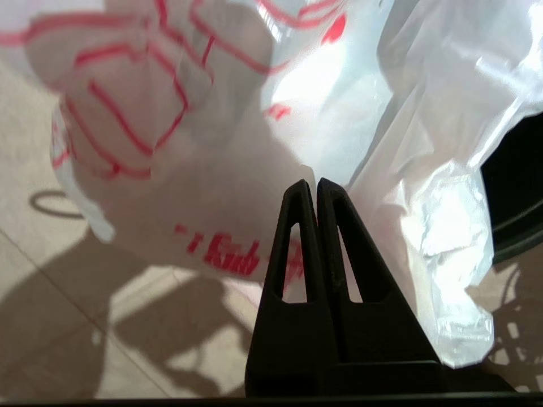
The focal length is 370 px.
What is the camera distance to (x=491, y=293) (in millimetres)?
563

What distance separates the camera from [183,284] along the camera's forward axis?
468mm

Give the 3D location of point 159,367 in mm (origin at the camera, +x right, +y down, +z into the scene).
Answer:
(-154, 226, 502)

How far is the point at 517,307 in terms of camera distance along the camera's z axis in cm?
58.3

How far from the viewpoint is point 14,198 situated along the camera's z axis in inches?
15.72

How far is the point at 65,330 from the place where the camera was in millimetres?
460

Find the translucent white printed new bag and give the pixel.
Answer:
(235, 170)

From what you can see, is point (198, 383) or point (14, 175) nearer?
point (14, 175)

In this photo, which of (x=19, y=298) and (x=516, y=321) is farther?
(x=516, y=321)

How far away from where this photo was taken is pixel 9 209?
1.318 feet

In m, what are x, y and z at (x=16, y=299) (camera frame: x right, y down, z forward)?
(-0.302, 0.114, 0.437)

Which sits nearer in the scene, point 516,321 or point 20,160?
point 20,160

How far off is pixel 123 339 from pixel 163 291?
3.41 inches

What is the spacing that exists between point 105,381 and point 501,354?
0.627 metres

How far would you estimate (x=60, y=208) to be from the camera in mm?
412

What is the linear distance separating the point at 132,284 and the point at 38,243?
114 millimetres

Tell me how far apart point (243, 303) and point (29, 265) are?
0.849 ft

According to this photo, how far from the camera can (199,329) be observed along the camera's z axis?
49.4 cm
